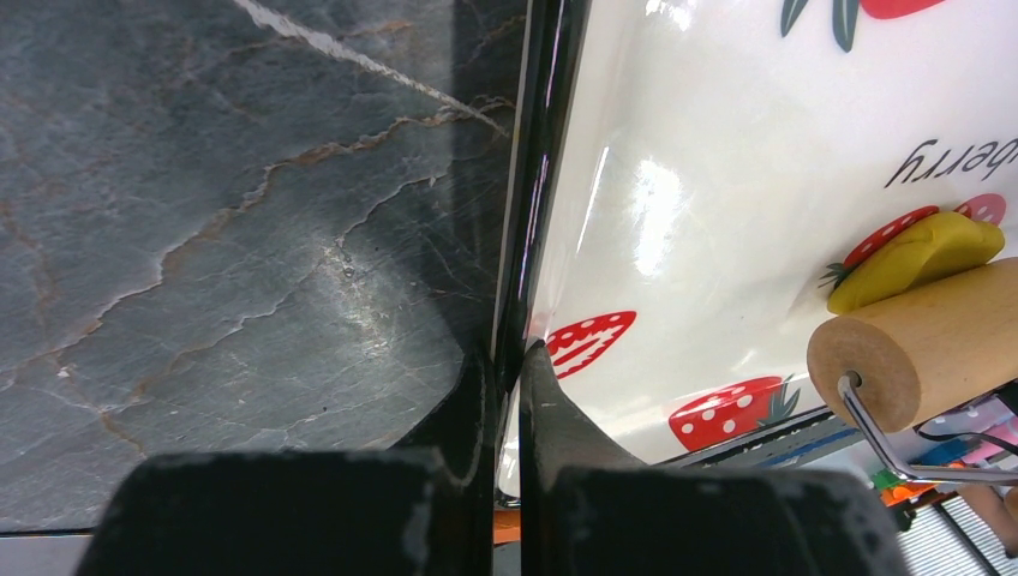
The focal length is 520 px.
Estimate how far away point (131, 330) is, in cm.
10.3
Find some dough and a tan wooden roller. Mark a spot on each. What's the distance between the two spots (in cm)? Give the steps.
Dough: pixel (918, 256), depth ~ 17.5 cm
Tan wooden roller: pixel (930, 346), depth ~ 15.7 cm
Offset in the image plane ~ 3.1 cm
Depth offset = 17.5 - 15.7 = 1.8 cm
Total distance = sqrt(offset in the image plane**2 + depth offset**2) = sqrt(3.1**2 + 1.8**2) = 3.6 cm
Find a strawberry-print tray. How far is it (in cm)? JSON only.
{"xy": [720, 168], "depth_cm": 12.3}
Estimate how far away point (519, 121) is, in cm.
9.6
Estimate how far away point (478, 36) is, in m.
0.082
